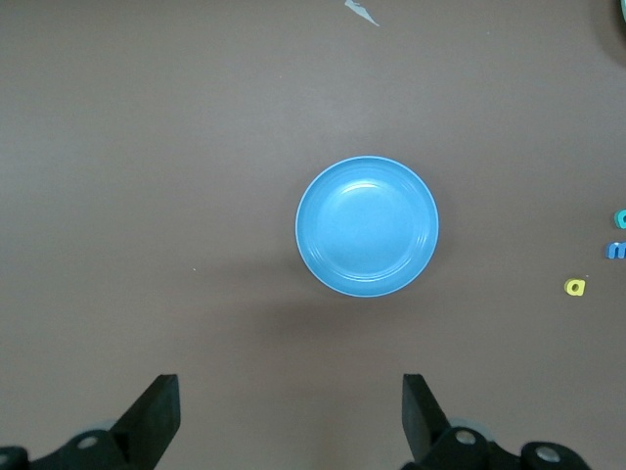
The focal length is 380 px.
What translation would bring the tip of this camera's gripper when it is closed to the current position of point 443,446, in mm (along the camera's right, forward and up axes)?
(45, -63, 6)

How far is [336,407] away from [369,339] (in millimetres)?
125

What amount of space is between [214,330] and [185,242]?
5.57 inches

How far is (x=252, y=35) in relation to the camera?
1.668 ft

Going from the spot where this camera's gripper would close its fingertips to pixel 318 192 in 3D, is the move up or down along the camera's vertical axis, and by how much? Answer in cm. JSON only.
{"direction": "up", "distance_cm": 12.8}

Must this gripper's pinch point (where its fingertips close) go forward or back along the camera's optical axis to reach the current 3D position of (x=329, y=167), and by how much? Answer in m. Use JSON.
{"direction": "forward", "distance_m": 0.346}

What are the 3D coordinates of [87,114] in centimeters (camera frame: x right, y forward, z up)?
(-32.2, 53.0, 17.6)

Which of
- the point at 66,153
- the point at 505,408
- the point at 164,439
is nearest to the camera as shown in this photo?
the point at 164,439

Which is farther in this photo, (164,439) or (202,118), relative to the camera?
(202,118)

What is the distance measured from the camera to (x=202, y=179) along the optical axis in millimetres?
542

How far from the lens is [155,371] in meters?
0.592

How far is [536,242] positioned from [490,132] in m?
0.173

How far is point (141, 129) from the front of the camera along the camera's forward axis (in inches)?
20.94

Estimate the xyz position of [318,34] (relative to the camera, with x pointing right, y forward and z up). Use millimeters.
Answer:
(3, 507, 275)

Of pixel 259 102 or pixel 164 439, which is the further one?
pixel 259 102

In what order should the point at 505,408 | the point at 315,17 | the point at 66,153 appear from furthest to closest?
the point at 505,408
the point at 66,153
the point at 315,17

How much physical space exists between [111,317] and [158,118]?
12.13 inches

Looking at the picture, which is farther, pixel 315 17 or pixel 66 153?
pixel 66 153

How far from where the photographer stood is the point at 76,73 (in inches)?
20.52

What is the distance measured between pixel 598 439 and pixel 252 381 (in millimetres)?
552

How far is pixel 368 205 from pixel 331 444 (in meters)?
0.386

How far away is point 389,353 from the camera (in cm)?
57.9

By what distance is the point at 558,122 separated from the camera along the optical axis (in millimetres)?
520

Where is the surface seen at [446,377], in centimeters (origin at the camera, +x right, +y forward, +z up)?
(20.2, 58.4, -21.4)

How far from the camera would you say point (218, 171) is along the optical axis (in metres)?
0.540

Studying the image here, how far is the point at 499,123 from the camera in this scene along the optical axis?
0.522 m

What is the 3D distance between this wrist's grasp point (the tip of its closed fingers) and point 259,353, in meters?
0.441
